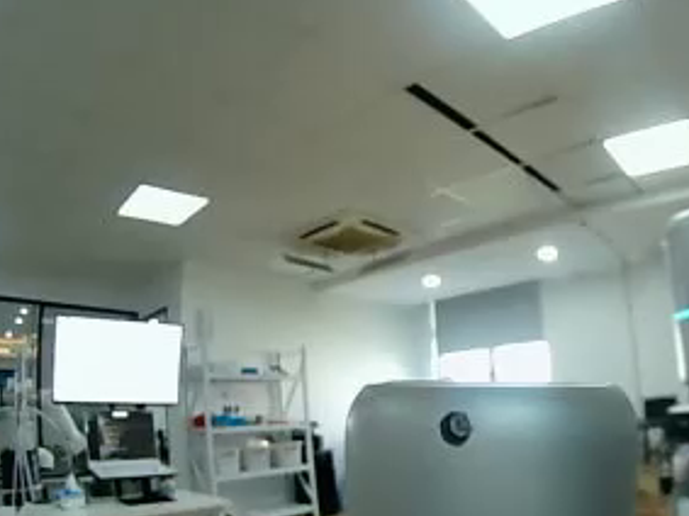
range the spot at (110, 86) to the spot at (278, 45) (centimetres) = 93
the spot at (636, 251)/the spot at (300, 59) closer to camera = spot at (300, 59)
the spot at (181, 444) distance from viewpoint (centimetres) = 460
